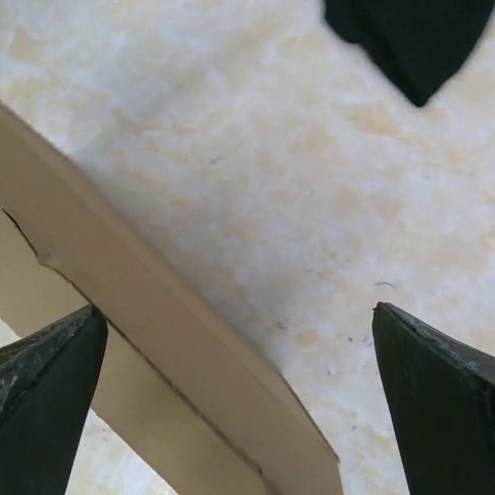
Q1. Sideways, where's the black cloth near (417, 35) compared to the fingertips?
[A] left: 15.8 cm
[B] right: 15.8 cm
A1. [B] right: 15.8 cm

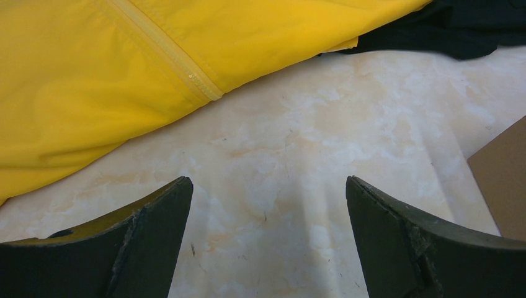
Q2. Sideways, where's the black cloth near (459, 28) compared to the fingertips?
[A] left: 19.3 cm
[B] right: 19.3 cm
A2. [B] right: 19.3 cm

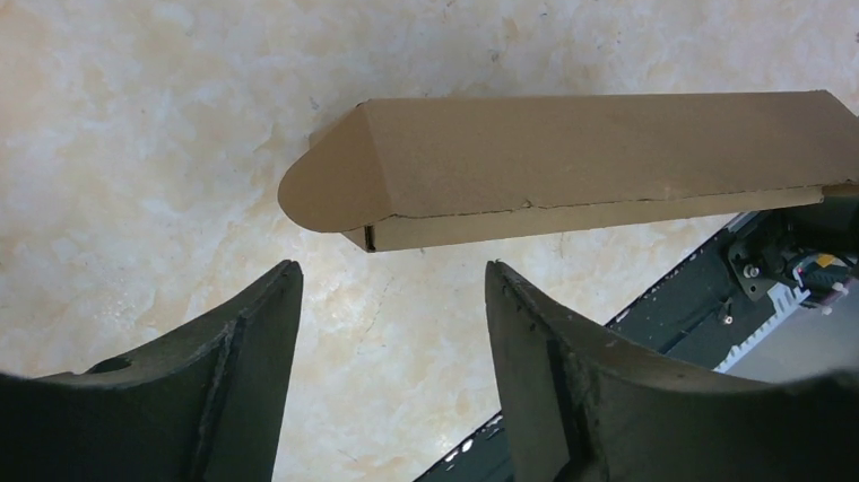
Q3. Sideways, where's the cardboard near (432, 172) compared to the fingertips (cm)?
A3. right: 1.4 cm

